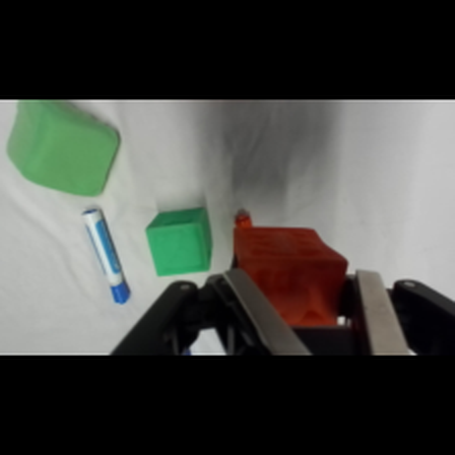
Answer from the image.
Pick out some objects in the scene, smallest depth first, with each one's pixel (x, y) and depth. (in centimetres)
1. small orange object: [303, 279]; 11.9 cm
2. green cube: [55, 145]; 21.7 cm
3. green cube: [179, 242]; 24.0 cm
4. small orange object: [242, 220]; 27.5 cm
5. blue and white marker: [100, 238]; 27.7 cm

